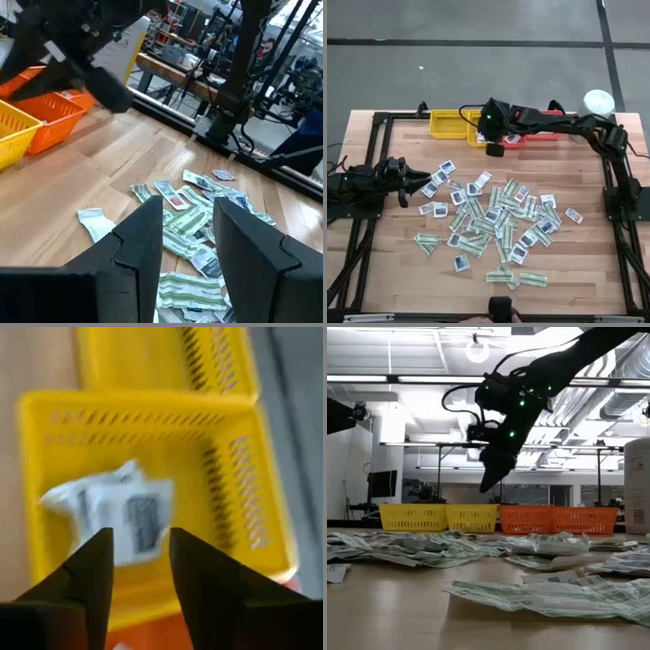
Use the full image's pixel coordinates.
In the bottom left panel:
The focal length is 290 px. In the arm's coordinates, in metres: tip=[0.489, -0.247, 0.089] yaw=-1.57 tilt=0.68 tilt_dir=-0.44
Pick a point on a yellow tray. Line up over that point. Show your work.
Yellow tray: pixel (229, 498)
Spot straight below the gripper: (91, 547)
Offset right in the picture ≈ 0.098 m
Offset up in the picture ≈ 0.037 m
Picture right, in the arm's axes = (cos(yaw), sin(yaw)) = (cos(-1.57), sin(-1.57)) = (0.001, -1.000)
Picture up, in the arm's axes = (-sin(yaw), cos(yaw)) = (1.000, 0.001)
Move = offset right × picture right + offset up × picture up = 0.098 × (0.001, -1.000) + 0.037 × (1.000, 0.001) = (0.037, -0.098) m
New position = tip + move = (0.489, -0.247) + (0.037, -0.098) = (0.526, -0.345) m
Distance to move = √(0.037² + (-0.098)²) = 0.105 m
Lined up before moving (within 0.02 m)? 0.105 ≥ 0.02, so no
